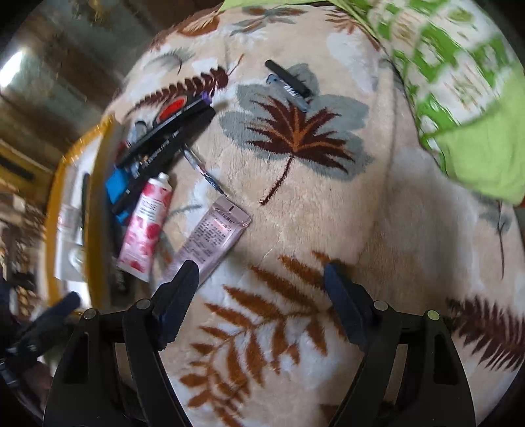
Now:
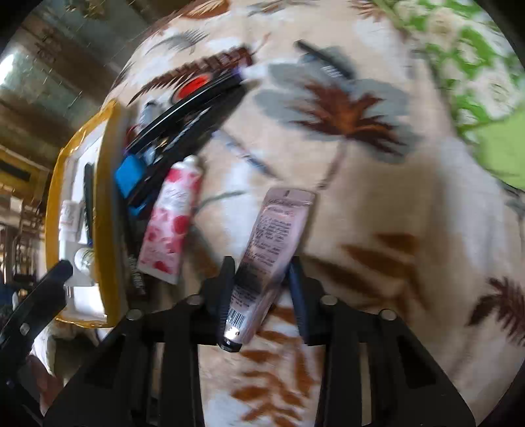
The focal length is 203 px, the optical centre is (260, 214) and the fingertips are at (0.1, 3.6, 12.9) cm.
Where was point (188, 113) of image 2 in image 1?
[165, 134]
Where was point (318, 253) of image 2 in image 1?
[256, 262]
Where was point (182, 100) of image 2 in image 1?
[160, 123]
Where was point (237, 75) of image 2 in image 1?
[206, 99]
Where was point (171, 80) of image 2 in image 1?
[158, 99]
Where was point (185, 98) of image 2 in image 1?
[163, 120]
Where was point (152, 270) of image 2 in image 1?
[129, 268]
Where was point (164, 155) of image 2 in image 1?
[141, 172]
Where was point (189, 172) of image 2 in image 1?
[159, 188]
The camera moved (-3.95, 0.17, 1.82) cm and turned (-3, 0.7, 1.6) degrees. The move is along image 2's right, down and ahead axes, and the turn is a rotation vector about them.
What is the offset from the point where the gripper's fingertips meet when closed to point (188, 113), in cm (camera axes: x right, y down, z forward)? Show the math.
In image 1: (165, 134)
Lens distortion: too large to triangulate
Depth ≈ 16.0 cm
Right of the camera ≈ -6.5 cm
Down from the camera ≈ -9.3 cm
From the fingertips = (right, down, depth) - fingertips = (-6.5, -9.3, 16.0) - (0.1, 3.6, 12.9) = (-6.6, -12.9, 3.1) cm
Would the fingertips close on that exact spot? no
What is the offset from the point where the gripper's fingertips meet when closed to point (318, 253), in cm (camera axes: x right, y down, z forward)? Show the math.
In image 1: (256, 262)
Lens distortion: small
Without the rotation = (256, 262) rotated by (3, -0.7, -1.6) degrees = (255, 251)
Parallax in x = 255 - 318 = -63 px
Pixels from centre = 255 - 260 = -5 px
Depth = (focal length · move right - pixels from centre · move ahead) / parallax = (203 · (-3.95) - (-5) · 1.82) / (-63) = (-801.85 - (-9.1)) / (-63) = -792.75 / (-63) = 12.6 cm
Right of the camera ≈ 3.8 cm
Down from the camera ≈ 2.5 cm
From the fingertips = (right, down, depth) - fingertips = (3.8, 2.5, 12.6) - (0.1, 3.6, 12.9) = (3.7, -1.1, -0.3) cm
Would the fingertips close on that exact spot? maybe
